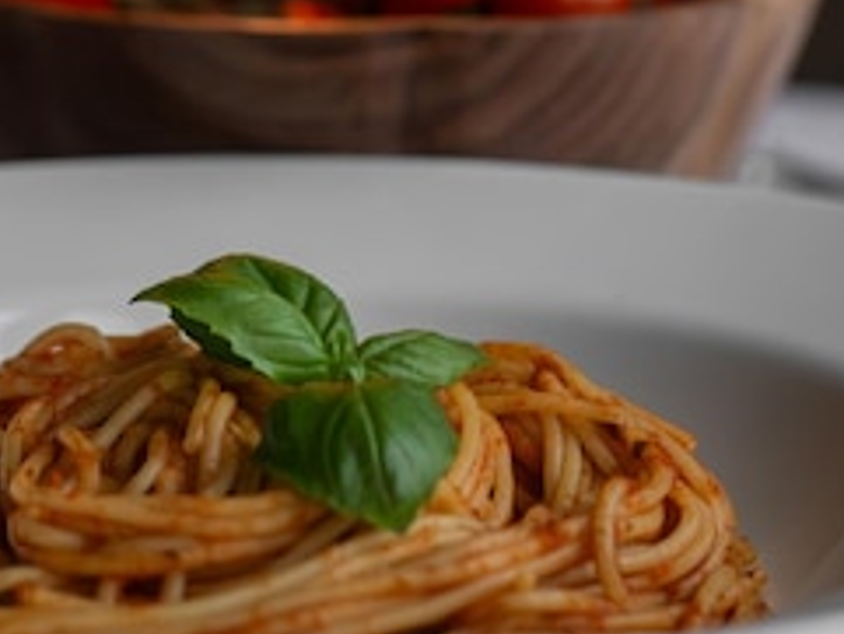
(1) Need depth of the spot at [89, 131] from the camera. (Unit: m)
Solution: 0.918 meters
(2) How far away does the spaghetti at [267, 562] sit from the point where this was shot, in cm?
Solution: 68.6 centimeters
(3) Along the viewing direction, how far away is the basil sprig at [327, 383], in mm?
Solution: 698 millimeters
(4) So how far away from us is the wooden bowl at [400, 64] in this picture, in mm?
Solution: 891 millimeters
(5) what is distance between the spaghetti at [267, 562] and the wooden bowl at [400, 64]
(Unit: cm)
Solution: 21.8 centimeters
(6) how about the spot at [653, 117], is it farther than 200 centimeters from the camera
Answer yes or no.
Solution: No
